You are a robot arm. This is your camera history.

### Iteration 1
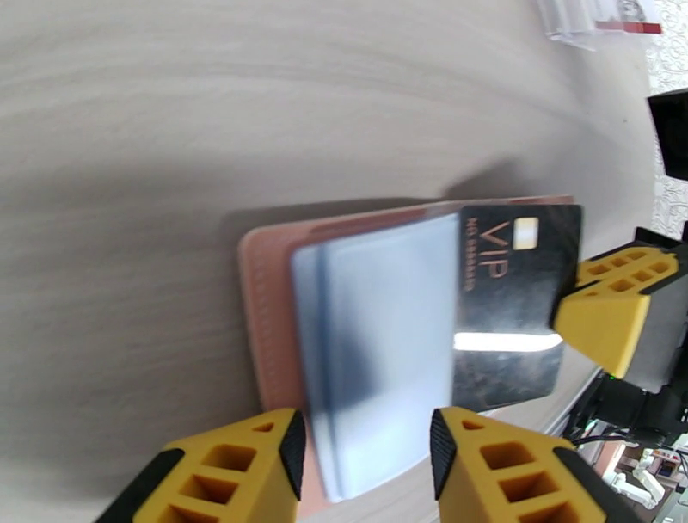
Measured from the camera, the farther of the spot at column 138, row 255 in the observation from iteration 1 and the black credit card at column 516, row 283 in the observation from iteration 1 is the black credit card at column 516, row 283 in the observation from iteration 1.

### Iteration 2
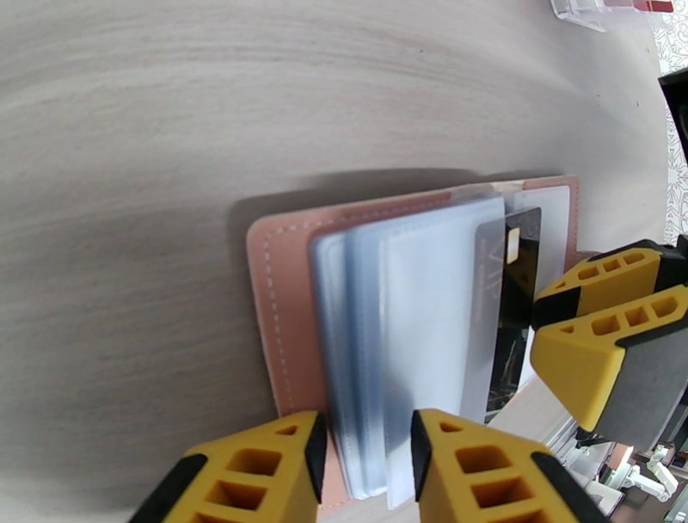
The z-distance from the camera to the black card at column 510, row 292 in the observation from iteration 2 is 0.12m.

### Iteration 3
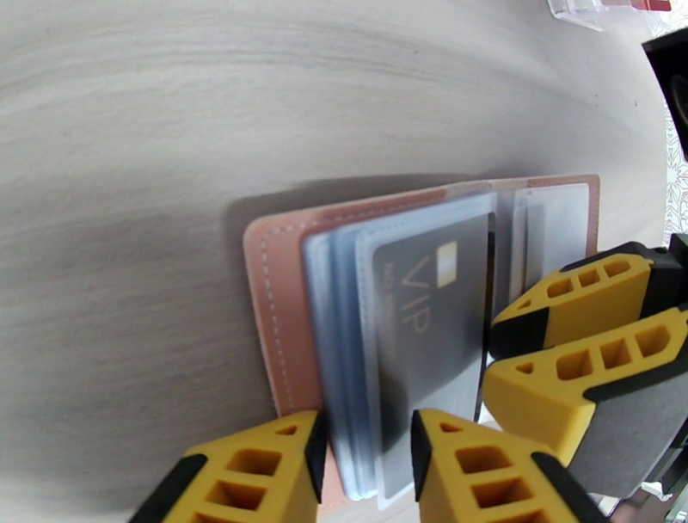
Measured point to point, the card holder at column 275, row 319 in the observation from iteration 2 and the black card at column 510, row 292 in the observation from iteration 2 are 0.08m apart.
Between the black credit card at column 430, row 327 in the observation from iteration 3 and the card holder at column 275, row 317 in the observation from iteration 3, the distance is 0.04m.
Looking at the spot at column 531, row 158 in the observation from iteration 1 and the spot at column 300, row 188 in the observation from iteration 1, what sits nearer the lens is the spot at column 300, row 188 in the observation from iteration 1.
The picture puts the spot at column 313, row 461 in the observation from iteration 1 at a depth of 0.10m.
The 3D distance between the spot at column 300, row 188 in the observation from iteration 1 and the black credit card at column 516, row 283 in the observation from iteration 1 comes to 0.08m.
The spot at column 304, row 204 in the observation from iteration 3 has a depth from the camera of 0.08m.
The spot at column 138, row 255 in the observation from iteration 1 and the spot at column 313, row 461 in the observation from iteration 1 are 0.08m apart.
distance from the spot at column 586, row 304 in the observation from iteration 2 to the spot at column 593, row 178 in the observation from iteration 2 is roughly 0.10m
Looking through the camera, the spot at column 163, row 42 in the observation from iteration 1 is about 0.06m away.
